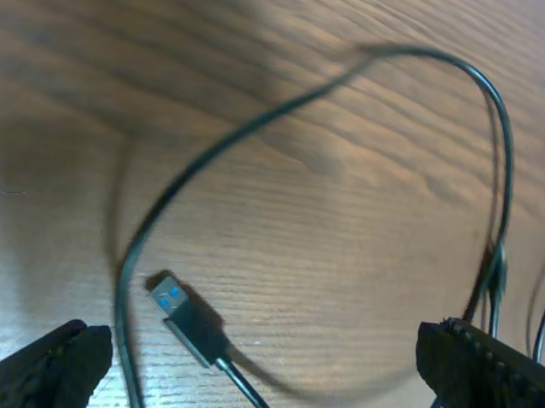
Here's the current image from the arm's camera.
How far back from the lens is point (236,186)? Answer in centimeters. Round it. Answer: 18
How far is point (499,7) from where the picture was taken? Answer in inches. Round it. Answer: 10
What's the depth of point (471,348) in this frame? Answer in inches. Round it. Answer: 3
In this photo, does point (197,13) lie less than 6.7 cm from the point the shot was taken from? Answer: No.
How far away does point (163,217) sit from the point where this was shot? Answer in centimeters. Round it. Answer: 16
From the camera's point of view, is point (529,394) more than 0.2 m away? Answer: No.
